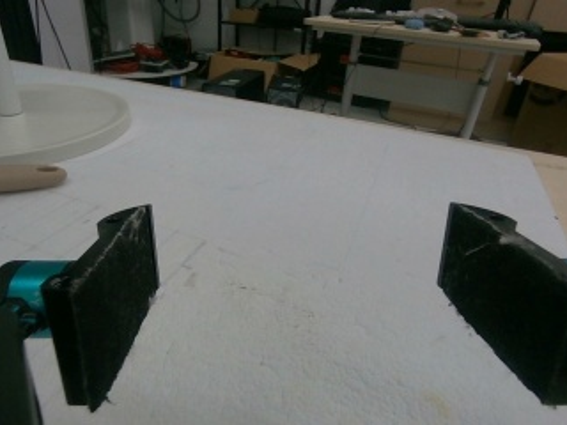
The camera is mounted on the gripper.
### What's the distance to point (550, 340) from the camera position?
6.9cm

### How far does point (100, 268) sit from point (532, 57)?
265.1cm

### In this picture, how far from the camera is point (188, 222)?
23.0cm

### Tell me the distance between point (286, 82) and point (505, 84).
137.5cm

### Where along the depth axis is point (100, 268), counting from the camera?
6.9cm

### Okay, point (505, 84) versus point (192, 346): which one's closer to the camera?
Point (192, 346)

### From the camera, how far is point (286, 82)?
193.3cm

